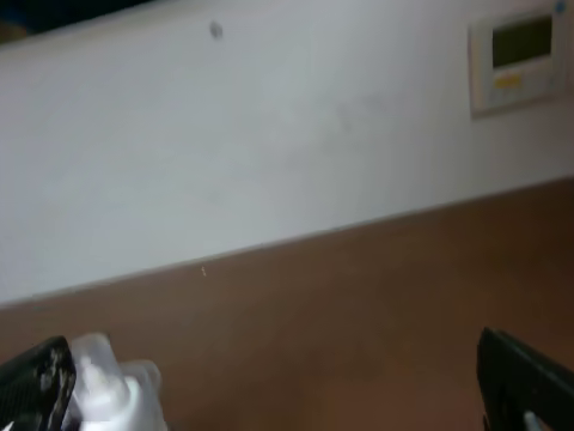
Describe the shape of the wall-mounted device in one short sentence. It is a rectangular box.
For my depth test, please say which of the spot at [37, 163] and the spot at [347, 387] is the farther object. spot at [37, 163]
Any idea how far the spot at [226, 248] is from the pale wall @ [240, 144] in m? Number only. 0.177
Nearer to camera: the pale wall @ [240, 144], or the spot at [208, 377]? spot at [208, 377]
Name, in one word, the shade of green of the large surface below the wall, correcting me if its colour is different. Brown
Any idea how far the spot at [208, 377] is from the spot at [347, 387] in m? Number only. 0.140
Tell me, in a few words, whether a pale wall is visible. Yes, it is.
